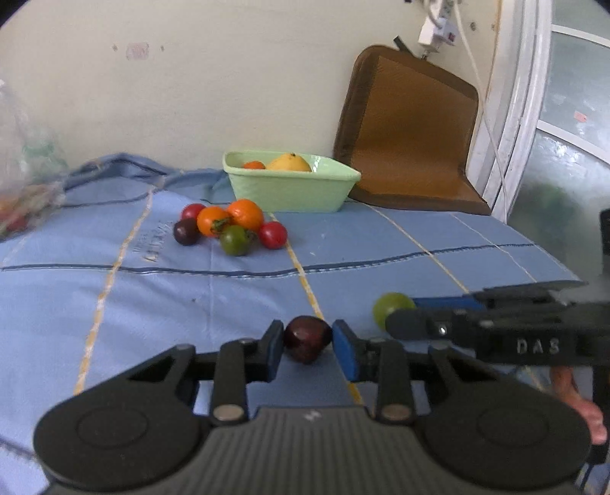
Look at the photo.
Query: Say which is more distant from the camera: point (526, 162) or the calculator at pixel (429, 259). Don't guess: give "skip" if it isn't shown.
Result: skip
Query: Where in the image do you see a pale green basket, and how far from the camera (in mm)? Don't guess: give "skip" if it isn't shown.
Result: (290, 190), 322 mm
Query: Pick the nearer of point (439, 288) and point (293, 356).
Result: It looks like point (293, 356) is nearer.
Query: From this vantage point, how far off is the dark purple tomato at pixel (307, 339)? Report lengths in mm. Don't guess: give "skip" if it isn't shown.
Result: 142 mm, roughly.
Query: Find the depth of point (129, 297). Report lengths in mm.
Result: Close to 172 mm.
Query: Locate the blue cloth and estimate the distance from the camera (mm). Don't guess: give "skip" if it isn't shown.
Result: (153, 297), 178 mm
